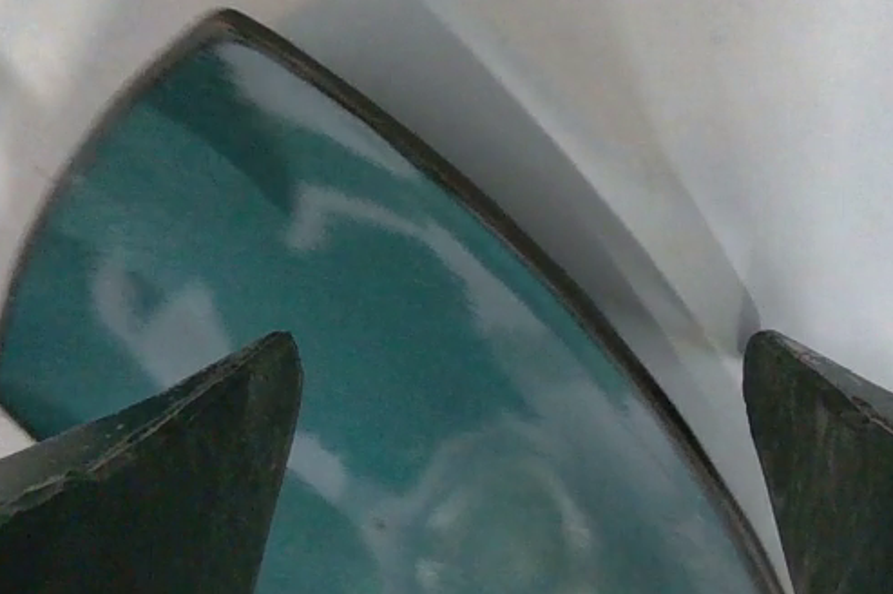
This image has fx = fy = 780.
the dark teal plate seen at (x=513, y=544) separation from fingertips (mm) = 60
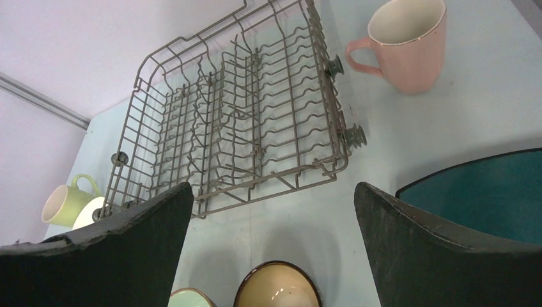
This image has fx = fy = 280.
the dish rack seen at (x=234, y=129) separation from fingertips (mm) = 404
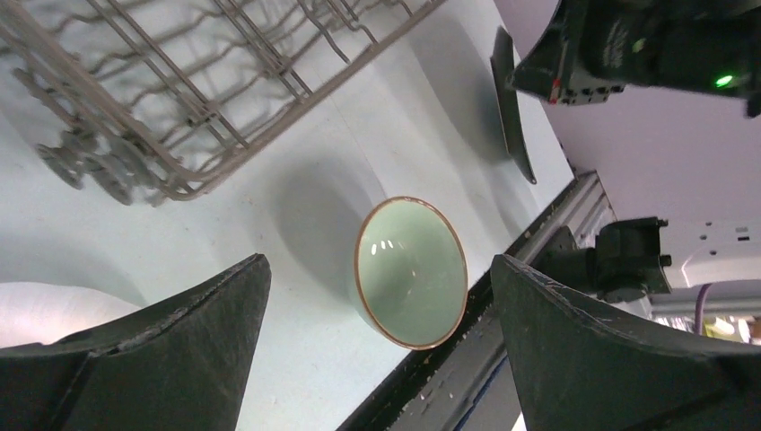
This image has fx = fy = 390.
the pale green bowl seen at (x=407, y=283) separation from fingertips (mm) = 205
